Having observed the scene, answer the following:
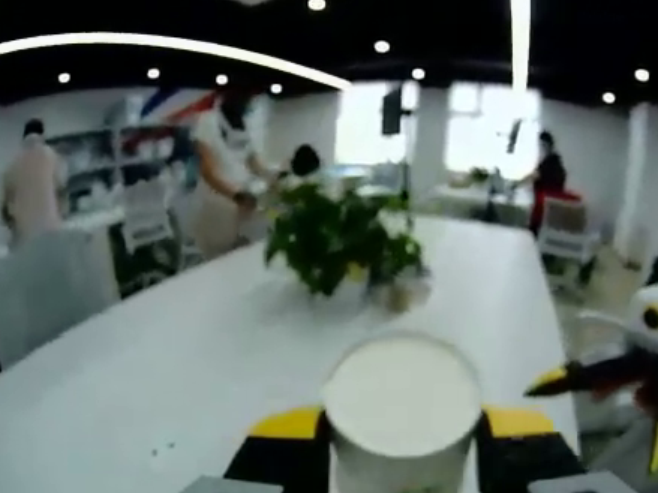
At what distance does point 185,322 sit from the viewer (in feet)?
2.462

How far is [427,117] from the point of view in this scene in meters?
4.827

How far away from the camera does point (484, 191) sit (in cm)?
330.3

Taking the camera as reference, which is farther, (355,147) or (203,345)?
(355,147)

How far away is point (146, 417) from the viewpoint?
436 mm

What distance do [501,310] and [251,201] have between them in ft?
3.628

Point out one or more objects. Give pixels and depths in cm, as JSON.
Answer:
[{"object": "green leafy potted plant", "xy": [331, 236], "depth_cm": 68.6}, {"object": "long white worktop", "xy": [137, 384], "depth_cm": 51.7}, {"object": "white paper cup", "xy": [402, 421], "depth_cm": 8.5}]

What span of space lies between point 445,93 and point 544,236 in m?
3.472

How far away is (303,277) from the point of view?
0.795 metres

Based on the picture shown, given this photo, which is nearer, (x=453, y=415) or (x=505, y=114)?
(x=453, y=415)

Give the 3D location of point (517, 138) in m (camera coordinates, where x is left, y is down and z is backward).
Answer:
(-1.647, -1.025, -2.402)

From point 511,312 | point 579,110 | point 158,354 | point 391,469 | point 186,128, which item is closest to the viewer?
point 391,469

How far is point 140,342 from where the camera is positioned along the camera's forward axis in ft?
2.161

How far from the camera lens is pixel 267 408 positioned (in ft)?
1.580

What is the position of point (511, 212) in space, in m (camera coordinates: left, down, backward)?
(-1.818, -0.381, -2.826)

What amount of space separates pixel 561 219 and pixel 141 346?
2.726 metres

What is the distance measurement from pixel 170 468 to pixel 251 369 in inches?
10.54

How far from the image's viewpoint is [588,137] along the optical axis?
3.497 m
